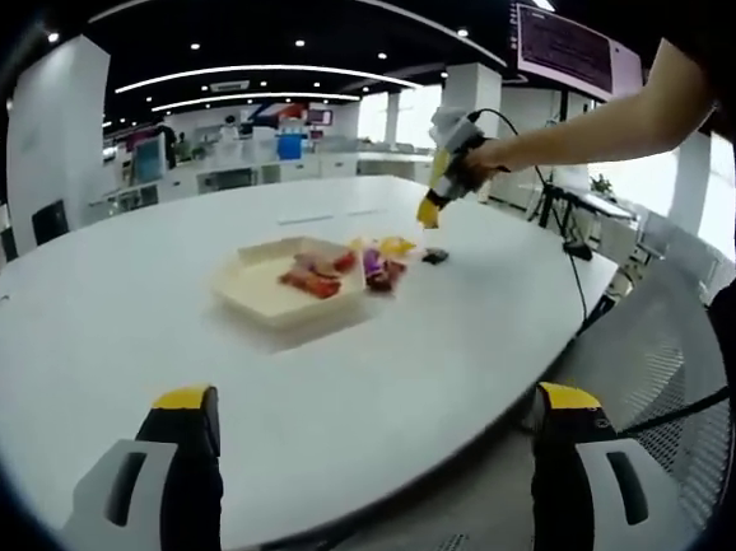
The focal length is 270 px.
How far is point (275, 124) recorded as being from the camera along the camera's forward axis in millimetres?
5146

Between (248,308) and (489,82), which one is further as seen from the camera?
(489,82)

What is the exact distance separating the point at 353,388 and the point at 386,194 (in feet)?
2.720

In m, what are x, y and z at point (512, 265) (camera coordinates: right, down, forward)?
(0.278, -0.019, 0.465)

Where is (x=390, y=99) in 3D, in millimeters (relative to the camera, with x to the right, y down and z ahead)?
(460, -3788, 4905)

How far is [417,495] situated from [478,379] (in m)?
0.127

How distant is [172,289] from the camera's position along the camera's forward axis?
13.11 inches

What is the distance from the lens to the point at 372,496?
0.135 metres

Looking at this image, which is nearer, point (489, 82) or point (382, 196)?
point (382, 196)

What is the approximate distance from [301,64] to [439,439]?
577.9 cm

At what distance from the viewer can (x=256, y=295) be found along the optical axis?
1.069ft

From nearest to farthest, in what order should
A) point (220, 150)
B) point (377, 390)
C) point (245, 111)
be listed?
1. point (377, 390)
2. point (220, 150)
3. point (245, 111)

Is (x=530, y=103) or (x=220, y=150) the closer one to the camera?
(x=220, y=150)

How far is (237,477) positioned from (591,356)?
37.4cm

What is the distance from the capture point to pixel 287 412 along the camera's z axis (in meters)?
0.193

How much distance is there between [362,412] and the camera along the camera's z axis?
0.200 m

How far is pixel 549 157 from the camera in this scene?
0.925 feet

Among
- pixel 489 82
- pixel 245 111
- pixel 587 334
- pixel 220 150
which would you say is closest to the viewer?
pixel 587 334

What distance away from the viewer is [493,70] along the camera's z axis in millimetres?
3171

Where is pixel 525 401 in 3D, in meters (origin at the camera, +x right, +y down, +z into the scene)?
(0.158, 0.128, 0.216)

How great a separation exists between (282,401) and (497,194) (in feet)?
17.207

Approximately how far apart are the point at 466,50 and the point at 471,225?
13.603ft

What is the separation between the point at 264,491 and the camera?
128 mm
